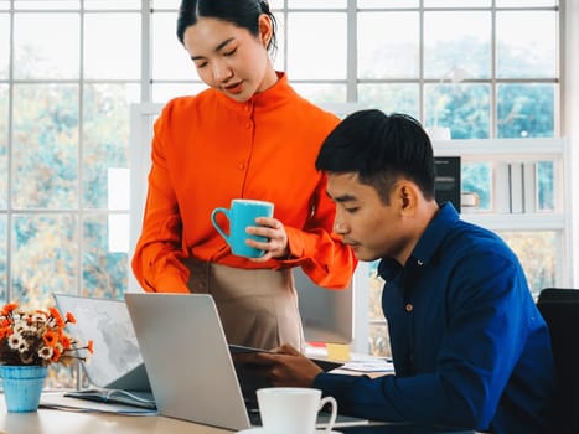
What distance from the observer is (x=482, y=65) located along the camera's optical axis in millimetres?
5456

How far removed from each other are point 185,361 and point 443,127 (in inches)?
165

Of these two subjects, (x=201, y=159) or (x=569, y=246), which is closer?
(x=201, y=159)

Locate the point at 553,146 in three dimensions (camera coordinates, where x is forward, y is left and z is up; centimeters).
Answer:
(496, -140, 37)

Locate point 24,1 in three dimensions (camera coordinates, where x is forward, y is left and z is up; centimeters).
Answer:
(561, 160, 129)

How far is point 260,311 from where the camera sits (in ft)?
5.88

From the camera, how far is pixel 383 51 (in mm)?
5492

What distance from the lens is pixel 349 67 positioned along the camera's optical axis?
547 centimetres

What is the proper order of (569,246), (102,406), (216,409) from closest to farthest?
(216,409) → (102,406) → (569,246)

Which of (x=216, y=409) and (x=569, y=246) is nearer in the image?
(x=216, y=409)

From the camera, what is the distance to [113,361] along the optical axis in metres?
1.64

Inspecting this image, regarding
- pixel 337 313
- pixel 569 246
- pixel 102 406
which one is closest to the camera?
pixel 102 406

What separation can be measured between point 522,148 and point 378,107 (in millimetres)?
912

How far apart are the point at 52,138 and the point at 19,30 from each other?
0.69 m

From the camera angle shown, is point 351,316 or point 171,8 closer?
point 351,316

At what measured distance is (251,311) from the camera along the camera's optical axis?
179 cm

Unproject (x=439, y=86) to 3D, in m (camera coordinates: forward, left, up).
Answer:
(5.45, -0.88, 0.76)

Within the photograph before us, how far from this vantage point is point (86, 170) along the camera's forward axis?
5.50 meters

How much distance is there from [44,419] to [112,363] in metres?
0.18

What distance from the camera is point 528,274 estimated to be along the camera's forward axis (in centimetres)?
505

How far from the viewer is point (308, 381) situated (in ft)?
4.78

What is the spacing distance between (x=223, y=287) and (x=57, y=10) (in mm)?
4211

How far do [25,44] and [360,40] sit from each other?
200cm
